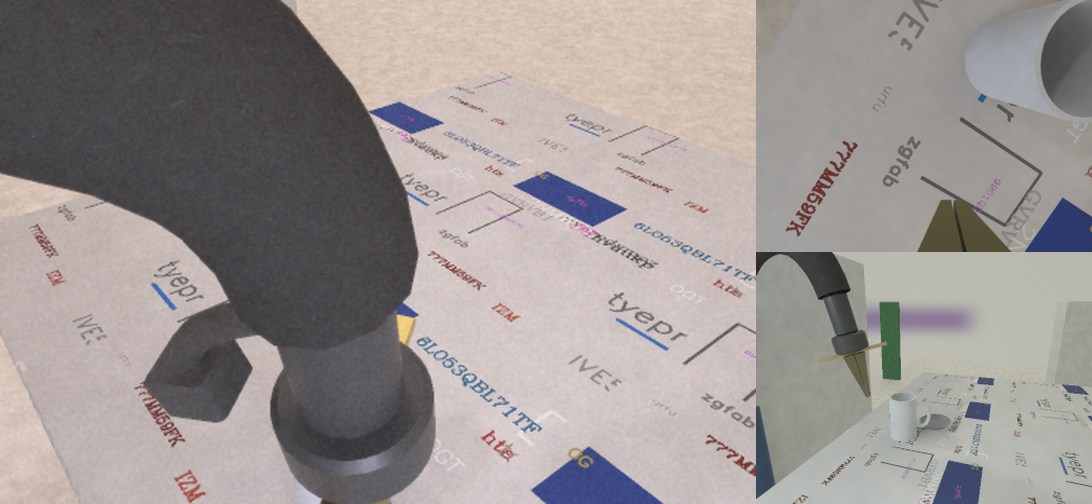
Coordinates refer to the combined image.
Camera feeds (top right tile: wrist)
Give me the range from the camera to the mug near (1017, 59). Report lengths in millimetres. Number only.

177

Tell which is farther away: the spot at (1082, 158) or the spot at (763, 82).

spot at (1082, 158)

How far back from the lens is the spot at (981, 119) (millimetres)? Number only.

276

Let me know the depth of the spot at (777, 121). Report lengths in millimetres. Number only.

240

